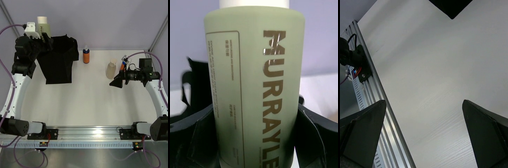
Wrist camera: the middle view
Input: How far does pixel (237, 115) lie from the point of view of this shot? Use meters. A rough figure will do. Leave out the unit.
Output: 0.08
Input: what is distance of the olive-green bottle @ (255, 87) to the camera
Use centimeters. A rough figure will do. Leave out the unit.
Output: 8
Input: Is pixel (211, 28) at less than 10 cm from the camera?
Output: Yes
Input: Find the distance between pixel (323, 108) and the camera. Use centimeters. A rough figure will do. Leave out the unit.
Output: 63
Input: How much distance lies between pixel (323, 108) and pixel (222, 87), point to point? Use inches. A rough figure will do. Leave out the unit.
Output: 26
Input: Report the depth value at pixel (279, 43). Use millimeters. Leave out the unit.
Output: 74
